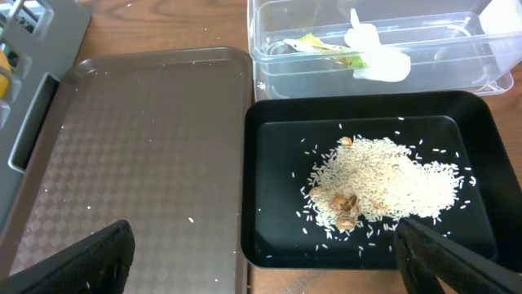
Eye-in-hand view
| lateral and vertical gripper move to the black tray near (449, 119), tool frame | right: 23.6 centimeters and down: 3.5 centimeters |
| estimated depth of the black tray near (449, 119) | 32.7 centimeters |
